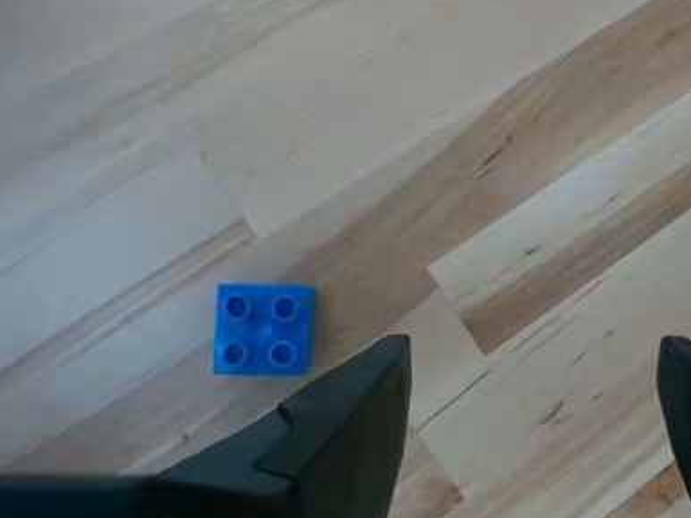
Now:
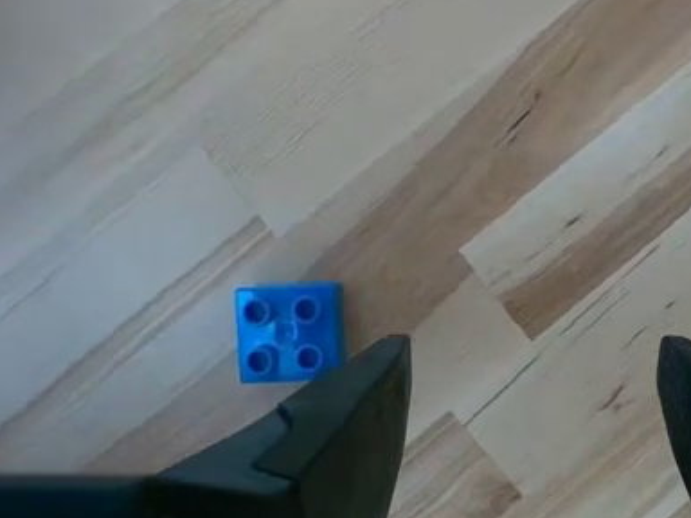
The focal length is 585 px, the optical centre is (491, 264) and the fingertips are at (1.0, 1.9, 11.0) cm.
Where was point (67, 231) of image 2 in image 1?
[52, 213]
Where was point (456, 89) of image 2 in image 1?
[440, 121]
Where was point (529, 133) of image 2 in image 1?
[500, 170]
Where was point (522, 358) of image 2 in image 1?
[476, 371]
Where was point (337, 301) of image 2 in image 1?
[312, 303]
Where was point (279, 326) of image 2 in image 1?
[256, 322]
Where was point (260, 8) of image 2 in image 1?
[267, 27]
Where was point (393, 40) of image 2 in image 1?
[387, 72]
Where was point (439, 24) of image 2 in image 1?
[430, 63]
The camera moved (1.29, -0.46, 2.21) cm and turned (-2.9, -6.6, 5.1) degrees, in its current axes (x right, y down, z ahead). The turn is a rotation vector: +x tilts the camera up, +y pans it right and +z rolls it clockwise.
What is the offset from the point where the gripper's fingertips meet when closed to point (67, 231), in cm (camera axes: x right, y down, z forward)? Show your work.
In image 1: (52, 213)
Lens distortion: small
With the camera's turn undone = (52, 213) rotated by (2.9, 6.6, -5.1) degrees = (144, 222)
Disparity in x = 144 − 67 = 77 px
Pixels from centre = 144 − 491 = -347 px
Depth = (focal length × move right − pixels from centre × move ahead) ÷ disparity = (585 × 1.29 − (-347) × 2.21) ÷ 77 = (754.65 − (-766.87)) ÷ 77 = 1521.52 ÷ 77 = 19.8 cm
Right of the camera ≈ -14.6 cm
Down from the camera ≈ -1.1 cm
Offset = (right, down, depth) − fingertips = (-14.6, -1.1, 19.8) − (1.0, 1.9, 11.0) = (-15.6, -3.0, 8.8) cm
Would the fingertips close on that exact spot? no
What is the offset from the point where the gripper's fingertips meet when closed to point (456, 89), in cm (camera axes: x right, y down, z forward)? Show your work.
In image 1: (440, 121)
Lens distortion: small
With the camera's turn undone = (440, 121) rotated by (2.9, 6.6, -5.1) degrees = (493, 92)
Disparity in x = 493 − 456 = 37 px
Pixels from centre = 493 − 491 = 2 px
Depth = (focal length × move right − pixels from centre × move ahead) ÷ disparity = (585 × 1.29 − 2 × 2.21) ÷ 37 = (754.65 − 4.42) ÷ 37 = 750.23 ÷ 37 = 20.3 cm
Right of the camera = (x − centre x) × depth ÷ focal length = (456 − 491) × 20.3 ÷ 585 = -1.2 cm
Down from the camera = (y − centre y) × depth ÷ focal length = (89 − 264) × 20.3 ÷ 585 = -6.1 cm
Offset = (right, down, depth) − fingertips = (-1.2, -6.1, 20.3) − (1.0, 1.9, 11.0) = (-2.2, -8.0, 9.3) cm
Would the fingertips close on that exact spot? no
